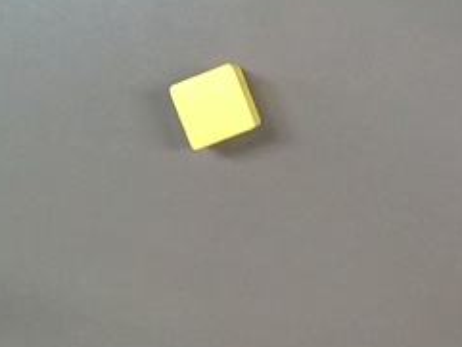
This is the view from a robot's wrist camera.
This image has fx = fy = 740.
1. How much is the width of the yellow block @ (215, 106), in cm? Leave out the unit.
5.2
2. How far away from the viewer does the yellow block @ (215, 106) sit, in cm? Leave out the unit.
53.0
